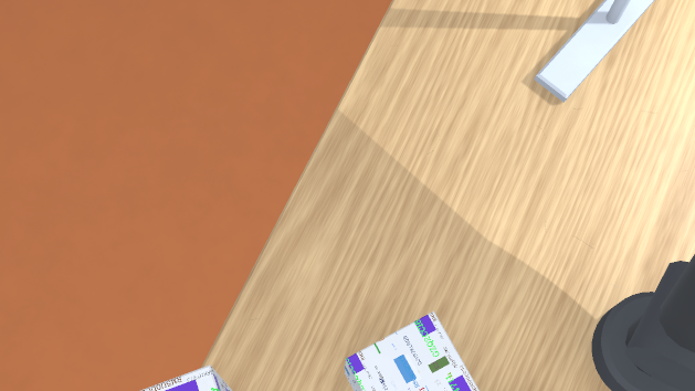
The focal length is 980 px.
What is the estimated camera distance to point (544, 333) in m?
0.723

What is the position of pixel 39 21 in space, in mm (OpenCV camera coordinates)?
(-527, -298, 1667)

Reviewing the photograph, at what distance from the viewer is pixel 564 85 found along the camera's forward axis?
770mm

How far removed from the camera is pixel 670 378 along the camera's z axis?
0.624 metres

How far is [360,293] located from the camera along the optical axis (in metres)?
0.730

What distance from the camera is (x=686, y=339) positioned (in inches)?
22.62

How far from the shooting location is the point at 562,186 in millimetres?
757

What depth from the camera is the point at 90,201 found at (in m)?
1.571

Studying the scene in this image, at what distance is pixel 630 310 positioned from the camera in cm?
69.3

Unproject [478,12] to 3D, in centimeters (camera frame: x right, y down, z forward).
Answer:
(10.8, -15.0, 80.2)

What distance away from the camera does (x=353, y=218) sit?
2.452 feet

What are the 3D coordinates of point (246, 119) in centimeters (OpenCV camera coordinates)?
(-16.6, -12.5, 161.7)
